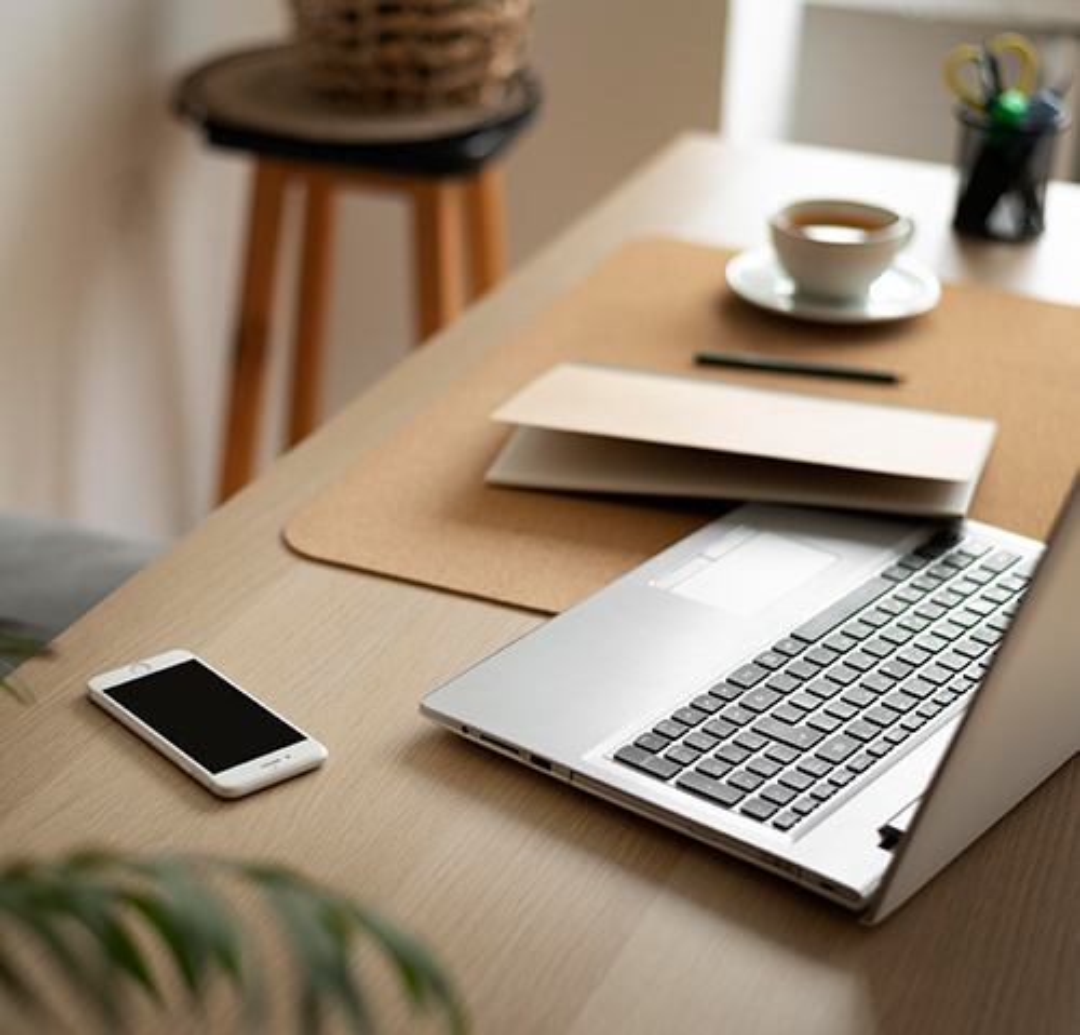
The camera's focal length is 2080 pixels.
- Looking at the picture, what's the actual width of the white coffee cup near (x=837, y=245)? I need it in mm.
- 101 mm.
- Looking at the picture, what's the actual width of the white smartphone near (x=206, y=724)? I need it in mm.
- 54 mm.
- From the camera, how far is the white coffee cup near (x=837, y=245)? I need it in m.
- 1.569 m.
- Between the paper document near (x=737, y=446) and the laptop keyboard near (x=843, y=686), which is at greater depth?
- The paper document.
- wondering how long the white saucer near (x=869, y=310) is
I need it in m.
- 0.163 m.
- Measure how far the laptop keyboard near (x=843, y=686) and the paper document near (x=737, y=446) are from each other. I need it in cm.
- 22.4 cm.
